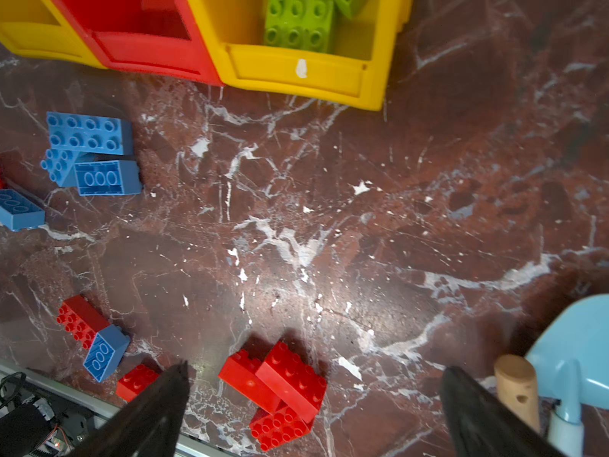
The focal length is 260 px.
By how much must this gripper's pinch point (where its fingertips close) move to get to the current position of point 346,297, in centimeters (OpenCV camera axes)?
(3.7, 0.8, 13.8)

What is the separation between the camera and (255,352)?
277 millimetres

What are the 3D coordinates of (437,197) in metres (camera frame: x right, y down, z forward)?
(0.101, -0.022, 0.193)

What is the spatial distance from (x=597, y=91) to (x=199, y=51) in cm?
25.7

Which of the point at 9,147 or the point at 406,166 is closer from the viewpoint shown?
the point at 406,166

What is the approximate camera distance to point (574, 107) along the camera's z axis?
159 mm

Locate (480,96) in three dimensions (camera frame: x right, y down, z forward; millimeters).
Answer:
(120, -85, 174)

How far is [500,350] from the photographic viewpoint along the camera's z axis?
0.652 feet

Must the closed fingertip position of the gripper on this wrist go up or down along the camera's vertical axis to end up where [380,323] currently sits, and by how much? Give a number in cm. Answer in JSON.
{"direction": "down", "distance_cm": 2.8}

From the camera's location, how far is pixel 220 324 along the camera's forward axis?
284mm

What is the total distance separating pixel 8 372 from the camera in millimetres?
451

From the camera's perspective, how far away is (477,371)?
0.680 ft

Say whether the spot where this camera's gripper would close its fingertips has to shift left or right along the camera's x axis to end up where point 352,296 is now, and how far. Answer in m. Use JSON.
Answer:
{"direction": "right", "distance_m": 0.042}

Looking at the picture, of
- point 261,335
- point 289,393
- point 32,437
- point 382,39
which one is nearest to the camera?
point 382,39

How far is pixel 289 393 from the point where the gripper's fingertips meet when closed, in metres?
0.16

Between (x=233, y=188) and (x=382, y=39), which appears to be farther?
(x=233, y=188)

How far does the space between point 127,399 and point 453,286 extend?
376 millimetres

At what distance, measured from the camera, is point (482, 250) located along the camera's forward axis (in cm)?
19.0

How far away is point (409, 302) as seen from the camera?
8.45 inches

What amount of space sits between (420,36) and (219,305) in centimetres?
28.5

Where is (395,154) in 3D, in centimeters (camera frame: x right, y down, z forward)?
(7.0, -5.4, 19.7)

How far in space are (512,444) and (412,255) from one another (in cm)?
15.5

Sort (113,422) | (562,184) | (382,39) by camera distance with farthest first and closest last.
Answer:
(562,184) → (382,39) → (113,422)

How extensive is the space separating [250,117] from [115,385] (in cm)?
39.3

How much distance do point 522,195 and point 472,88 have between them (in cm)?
7.8

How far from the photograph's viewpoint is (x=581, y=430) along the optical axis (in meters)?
0.18

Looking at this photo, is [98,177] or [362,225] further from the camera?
[98,177]
